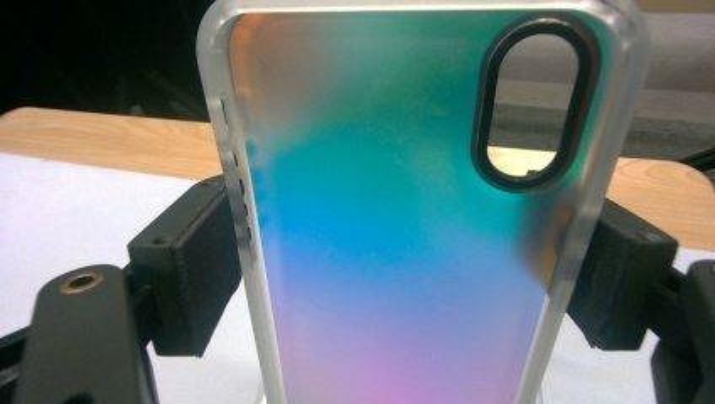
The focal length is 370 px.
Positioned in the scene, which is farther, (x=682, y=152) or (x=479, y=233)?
(x=682, y=152)

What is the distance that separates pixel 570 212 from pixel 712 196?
307mm

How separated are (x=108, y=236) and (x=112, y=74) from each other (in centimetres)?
128.7

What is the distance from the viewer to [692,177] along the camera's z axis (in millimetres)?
294

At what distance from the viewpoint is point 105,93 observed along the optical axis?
1318 millimetres

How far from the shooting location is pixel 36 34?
1167mm

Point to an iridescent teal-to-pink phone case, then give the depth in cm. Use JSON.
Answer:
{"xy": [397, 221], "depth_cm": 8.2}

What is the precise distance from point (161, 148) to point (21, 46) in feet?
4.042

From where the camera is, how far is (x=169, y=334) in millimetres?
76

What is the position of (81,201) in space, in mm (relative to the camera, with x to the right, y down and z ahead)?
(-254, -2, 337)

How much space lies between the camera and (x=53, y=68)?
4.042 ft

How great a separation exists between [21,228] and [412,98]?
405mm

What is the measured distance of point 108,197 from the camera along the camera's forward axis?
1.098ft

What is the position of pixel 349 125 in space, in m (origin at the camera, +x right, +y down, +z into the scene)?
(-0.001, -0.015, 0.073)

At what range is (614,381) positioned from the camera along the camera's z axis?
18.4cm

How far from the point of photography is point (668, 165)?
304 millimetres

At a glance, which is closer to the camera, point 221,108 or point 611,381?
point 221,108

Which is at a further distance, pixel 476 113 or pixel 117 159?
pixel 117 159
